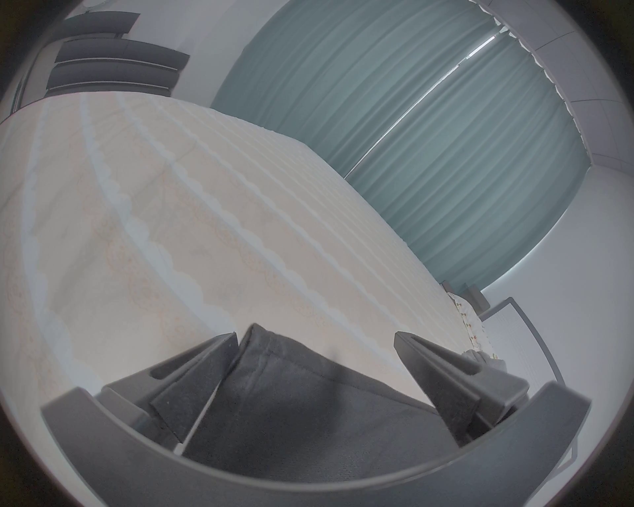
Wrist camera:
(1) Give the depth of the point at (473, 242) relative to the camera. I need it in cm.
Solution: In camera coordinates, the point at (473, 242) has a depth of 116 cm.
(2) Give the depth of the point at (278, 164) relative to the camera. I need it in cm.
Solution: In camera coordinates, the point at (278, 164) has a depth of 36 cm.
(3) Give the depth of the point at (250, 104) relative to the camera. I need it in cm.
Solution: In camera coordinates, the point at (250, 104) has a depth of 123 cm.
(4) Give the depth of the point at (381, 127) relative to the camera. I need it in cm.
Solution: In camera coordinates, the point at (381, 127) has a depth of 104 cm.
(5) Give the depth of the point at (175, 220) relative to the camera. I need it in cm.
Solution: In camera coordinates, the point at (175, 220) has a depth of 11 cm.
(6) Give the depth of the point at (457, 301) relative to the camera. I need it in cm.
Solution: In camera coordinates, the point at (457, 301) has a depth of 103 cm.
